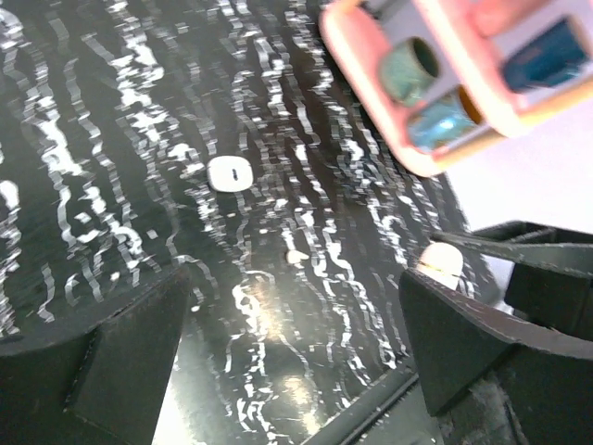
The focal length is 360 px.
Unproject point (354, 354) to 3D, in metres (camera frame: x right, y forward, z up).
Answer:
(0.080, 0.508, -0.181)

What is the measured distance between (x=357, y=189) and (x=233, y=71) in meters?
0.271

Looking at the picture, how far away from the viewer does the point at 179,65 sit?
1.599 feet

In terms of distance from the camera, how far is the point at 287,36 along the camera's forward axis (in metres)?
0.635

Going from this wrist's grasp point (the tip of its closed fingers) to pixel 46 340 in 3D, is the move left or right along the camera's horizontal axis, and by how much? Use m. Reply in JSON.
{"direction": "left", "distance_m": 0.048}

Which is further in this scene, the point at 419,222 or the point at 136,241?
the point at 419,222

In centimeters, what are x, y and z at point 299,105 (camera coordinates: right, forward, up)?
(0.3, 59.9, 20.0)

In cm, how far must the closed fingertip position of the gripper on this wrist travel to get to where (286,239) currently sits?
35.3

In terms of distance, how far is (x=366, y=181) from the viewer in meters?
0.636

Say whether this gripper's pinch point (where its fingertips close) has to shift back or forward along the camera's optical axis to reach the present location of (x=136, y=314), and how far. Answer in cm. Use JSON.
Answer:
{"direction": "back", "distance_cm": 4.9}

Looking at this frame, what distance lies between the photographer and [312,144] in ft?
1.927

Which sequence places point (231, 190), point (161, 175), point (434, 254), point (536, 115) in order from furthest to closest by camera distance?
1. point (536, 115)
2. point (231, 190)
3. point (161, 175)
4. point (434, 254)

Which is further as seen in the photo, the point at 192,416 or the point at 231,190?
the point at 231,190

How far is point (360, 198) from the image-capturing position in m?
0.615

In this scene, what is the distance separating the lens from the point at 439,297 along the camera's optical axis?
4.21 inches

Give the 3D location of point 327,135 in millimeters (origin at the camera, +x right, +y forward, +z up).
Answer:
(51, 615, 153)

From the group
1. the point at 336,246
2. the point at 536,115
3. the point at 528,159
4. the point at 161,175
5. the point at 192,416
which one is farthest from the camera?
the point at 528,159

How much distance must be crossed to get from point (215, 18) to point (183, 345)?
0.478 m

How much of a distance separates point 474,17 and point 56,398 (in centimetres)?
75.6

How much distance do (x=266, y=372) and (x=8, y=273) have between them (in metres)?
0.278

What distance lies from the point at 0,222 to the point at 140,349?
1.052ft

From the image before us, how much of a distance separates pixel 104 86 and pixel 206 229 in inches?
8.06

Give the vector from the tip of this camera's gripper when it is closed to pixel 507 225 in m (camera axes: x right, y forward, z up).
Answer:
(0.146, 0.097, 0.019)

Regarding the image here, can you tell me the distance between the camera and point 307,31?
2.200 ft

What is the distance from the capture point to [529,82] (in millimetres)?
595

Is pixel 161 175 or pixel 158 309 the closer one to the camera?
pixel 158 309

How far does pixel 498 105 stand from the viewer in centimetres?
56.2
